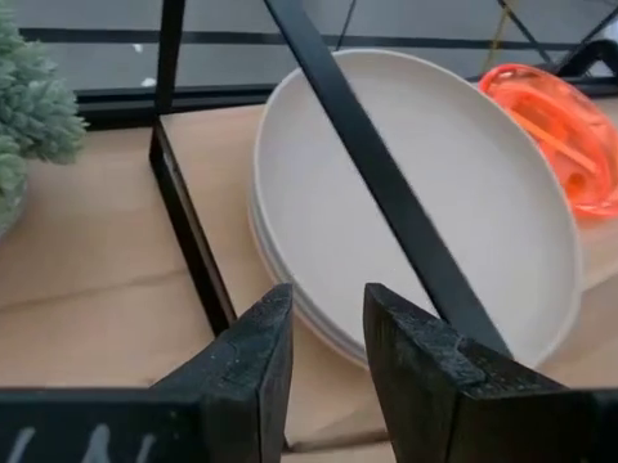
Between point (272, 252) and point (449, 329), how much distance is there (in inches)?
4.75

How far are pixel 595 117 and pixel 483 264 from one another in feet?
0.833

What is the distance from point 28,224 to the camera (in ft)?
0.762

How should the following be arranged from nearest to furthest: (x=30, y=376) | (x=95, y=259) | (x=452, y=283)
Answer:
1. (x=452, y=283)
2. (x=30, y=376)
3. (x=95, y=259)

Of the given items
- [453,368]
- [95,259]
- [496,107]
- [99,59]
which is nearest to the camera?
[453,368]

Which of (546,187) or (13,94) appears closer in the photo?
(13,94)

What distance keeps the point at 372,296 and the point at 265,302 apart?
0.026 meters

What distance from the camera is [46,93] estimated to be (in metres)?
0.166

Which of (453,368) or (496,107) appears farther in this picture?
(496,107)

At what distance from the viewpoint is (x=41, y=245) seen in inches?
9.02

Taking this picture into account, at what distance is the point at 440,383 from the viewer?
0.065m

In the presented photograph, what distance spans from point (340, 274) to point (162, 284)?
108 mm

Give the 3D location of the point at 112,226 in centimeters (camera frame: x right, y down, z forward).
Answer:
(-12.0, -0.3, 25.0)

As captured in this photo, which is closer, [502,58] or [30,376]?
[30,376]

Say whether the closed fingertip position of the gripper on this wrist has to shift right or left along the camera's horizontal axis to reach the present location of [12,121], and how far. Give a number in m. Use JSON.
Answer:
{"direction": "left", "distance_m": 0.121}

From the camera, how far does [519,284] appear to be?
226 millimetres

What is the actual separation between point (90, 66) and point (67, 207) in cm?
136.7

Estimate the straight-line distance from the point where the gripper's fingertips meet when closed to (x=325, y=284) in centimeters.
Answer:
9.4

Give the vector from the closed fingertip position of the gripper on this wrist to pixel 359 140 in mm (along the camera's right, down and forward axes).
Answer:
(9, -47, 17)

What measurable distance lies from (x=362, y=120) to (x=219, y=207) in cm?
13.3

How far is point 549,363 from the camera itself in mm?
310

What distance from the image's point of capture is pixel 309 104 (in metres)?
0.226

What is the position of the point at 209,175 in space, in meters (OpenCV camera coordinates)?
(-0.061, -0.034, 0.252)

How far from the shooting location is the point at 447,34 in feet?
7.151

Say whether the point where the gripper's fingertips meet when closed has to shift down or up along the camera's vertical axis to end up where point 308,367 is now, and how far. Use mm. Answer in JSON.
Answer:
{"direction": "down", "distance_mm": 60}

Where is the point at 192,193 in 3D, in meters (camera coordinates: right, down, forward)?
(-0.068, -0.022, 0.242)

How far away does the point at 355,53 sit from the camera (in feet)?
0.811
